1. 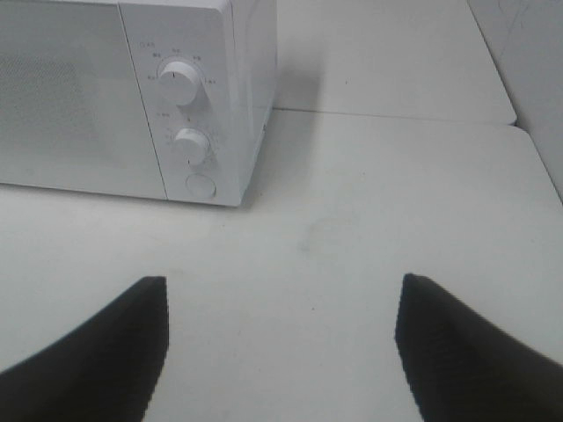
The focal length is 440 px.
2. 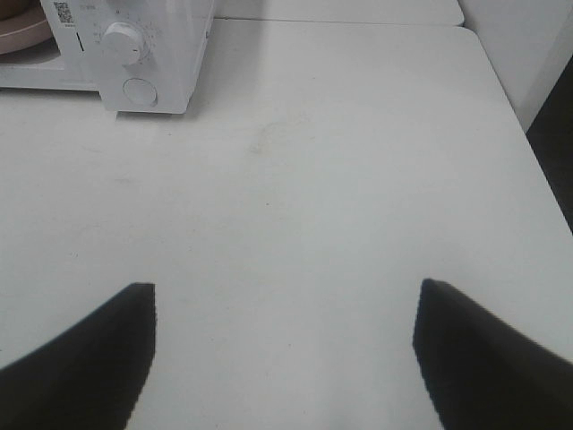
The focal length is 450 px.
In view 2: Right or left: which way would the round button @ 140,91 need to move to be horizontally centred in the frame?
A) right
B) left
A)
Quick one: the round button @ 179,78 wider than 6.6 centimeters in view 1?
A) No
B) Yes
A)
